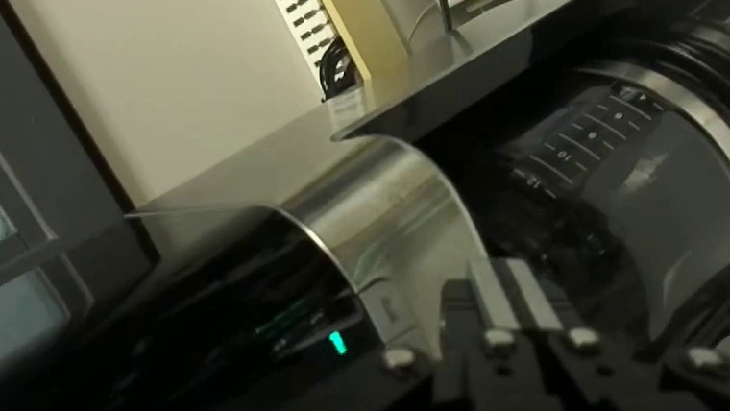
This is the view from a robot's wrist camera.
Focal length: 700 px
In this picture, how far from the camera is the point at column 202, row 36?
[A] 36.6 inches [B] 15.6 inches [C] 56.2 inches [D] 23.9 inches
D

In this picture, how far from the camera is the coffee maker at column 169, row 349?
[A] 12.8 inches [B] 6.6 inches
B

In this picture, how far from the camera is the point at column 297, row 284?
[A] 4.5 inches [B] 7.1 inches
B

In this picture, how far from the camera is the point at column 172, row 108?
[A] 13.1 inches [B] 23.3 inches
B

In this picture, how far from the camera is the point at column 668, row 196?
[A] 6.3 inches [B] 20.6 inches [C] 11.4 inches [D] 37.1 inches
C

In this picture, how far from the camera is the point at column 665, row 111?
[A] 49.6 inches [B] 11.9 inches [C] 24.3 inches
B

